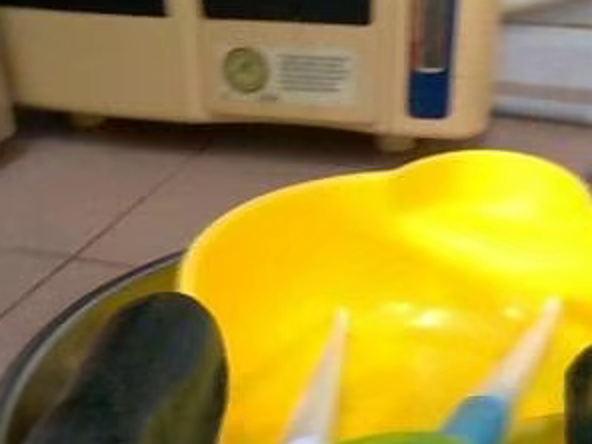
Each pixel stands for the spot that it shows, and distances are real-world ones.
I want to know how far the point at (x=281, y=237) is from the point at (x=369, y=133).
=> about 16.1 cm
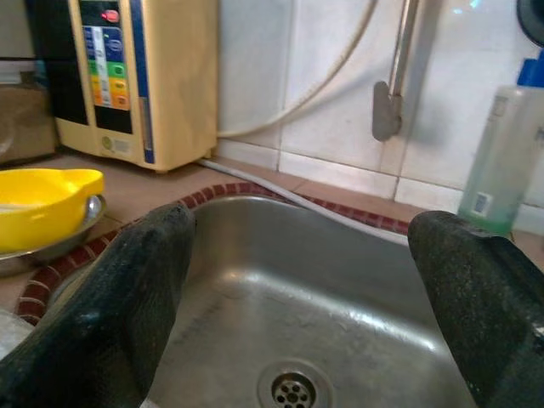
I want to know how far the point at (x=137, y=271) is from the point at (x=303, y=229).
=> about 42.1 cm
